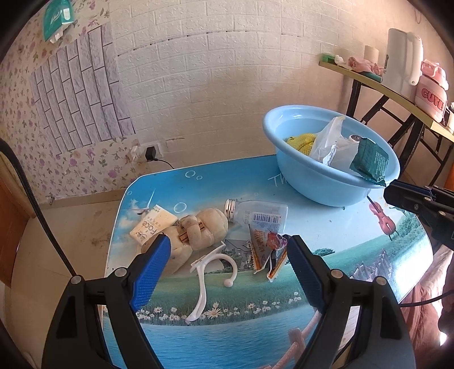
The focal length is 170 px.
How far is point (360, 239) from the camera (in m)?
0.200
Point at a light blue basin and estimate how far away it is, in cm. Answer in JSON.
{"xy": [328, 186], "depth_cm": 20.2}
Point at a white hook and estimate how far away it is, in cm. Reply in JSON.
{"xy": [199, 264], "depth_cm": 18.4}
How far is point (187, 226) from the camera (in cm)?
18.1
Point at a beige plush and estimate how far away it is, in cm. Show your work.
Pixel: (215, 224)
Edges: (179, 222), (197, 250)
Size in pixels = √((197 - 179)² + (250 - 222)²) = 33 px
Physical size ≈ 3.8 cm
Depth = focal length · physical size / size in pixels = 170 · 3.8 / 33 = 19.6 cm
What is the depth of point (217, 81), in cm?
62.0
